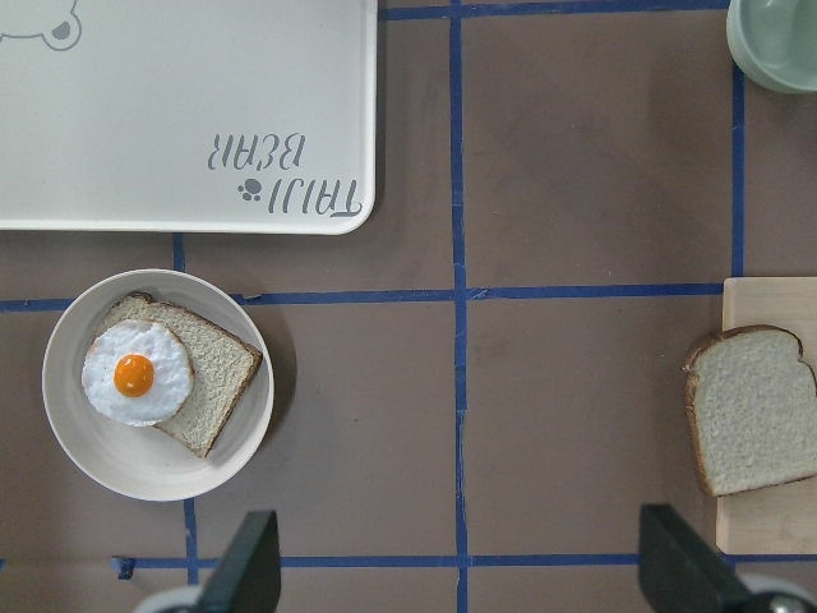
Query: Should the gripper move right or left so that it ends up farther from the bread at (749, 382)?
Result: left
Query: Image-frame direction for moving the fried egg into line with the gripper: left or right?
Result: right
